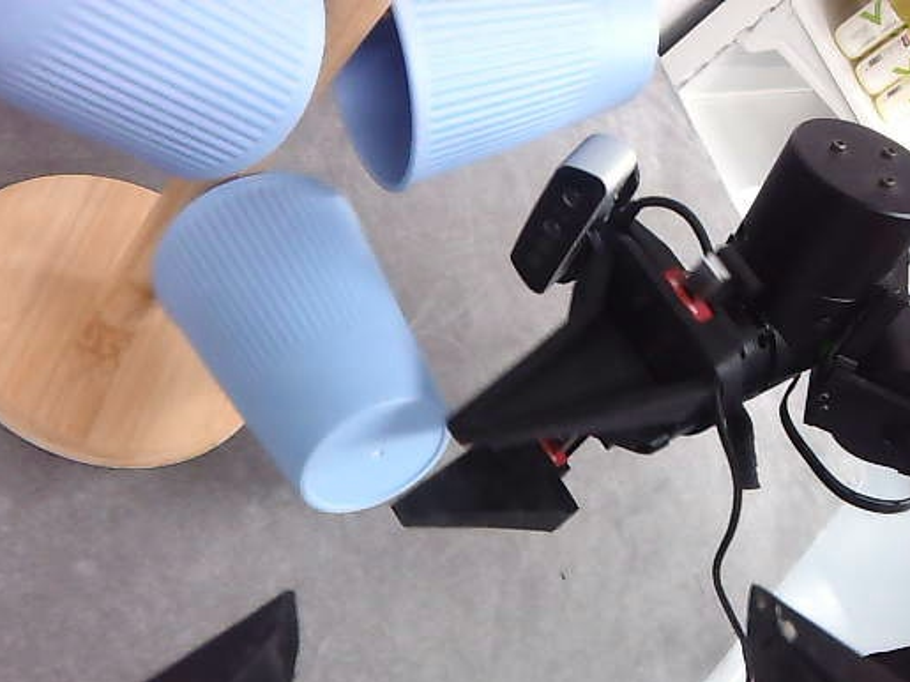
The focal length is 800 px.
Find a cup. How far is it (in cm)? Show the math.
Pixel: (273, 281)
Edge pixels: (211, 191), (416, 481)
Span in the image = √((416 − 211)² + (481 − 191)²) = 355 px
True span ≈ 12.5 cm
Depth = focal length × true span ÷ span in the image = 800 × 12.5 ÷ 355 = 28.2 cm
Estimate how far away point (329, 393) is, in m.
0.26
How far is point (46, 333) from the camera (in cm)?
36.3
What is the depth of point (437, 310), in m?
0.55
